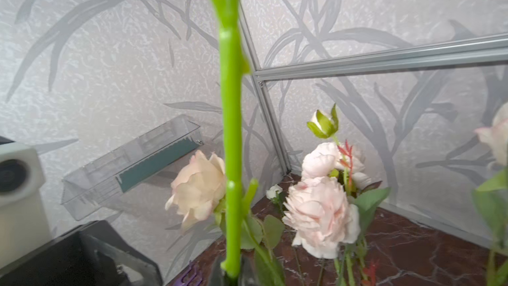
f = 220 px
**Which side of the cream rose seen at (199, 184), right or left in the camera view, faces away from the pink rose seen at (322, 216)?**
left

**If the cream rose seen at (199, 184) and the pink rose seen at (322, 216) swapped places, which way would the pink rose seen at (322, 216) have to move across the image, right or left?**
left

